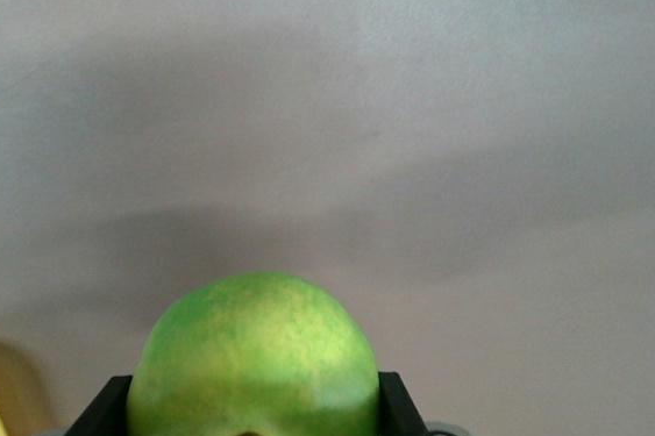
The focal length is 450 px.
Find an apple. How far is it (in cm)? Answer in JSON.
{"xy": [253, 397], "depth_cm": 11.8}
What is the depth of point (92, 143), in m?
0.255
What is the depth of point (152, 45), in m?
0.236
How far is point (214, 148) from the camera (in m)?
0.257
